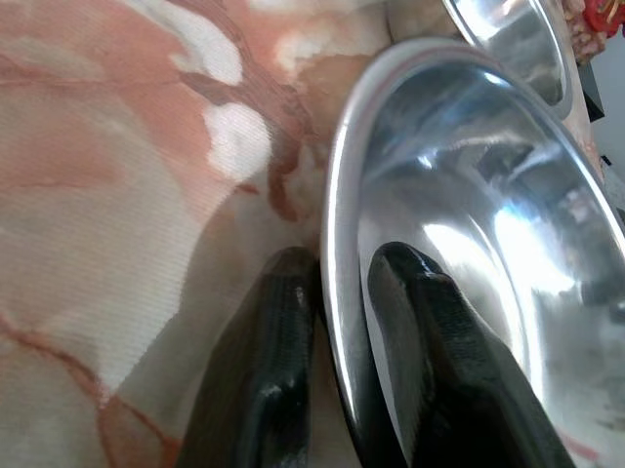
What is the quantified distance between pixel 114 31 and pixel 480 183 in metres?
0.14

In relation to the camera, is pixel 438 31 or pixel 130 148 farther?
pixel 438 31

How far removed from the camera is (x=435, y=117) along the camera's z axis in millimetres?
141

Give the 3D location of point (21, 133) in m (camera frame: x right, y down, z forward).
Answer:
(-0.064, -0.022, 0.086)

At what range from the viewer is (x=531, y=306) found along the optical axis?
0.582ft

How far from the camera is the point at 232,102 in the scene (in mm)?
126

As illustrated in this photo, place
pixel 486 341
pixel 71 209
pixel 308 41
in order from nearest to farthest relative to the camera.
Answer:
1. pixel 486 341
2. pixel 71 209
3. pixel 308 41

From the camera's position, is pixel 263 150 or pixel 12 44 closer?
pixel 12 44

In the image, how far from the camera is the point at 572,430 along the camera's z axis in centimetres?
15.2

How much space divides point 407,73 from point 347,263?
0.07 meters

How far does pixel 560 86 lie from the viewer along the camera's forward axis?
0.21 metres

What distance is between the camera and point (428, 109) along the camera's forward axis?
0.14 meters

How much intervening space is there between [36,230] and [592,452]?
0.619 feet

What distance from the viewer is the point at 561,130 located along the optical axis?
158 millimetres

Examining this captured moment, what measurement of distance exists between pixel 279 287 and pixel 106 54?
8.2 cm

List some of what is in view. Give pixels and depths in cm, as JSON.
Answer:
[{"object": "marble table", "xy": [126, 147], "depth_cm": 9.9}, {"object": "smaller steel bowl", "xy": [512, 33], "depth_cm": 22.5}, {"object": "large steel bowl", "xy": [469, 244], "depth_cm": 17.0}]

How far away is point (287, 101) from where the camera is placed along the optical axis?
0.14 m

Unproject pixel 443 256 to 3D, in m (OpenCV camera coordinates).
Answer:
(0.051, 0.010, 0.159)
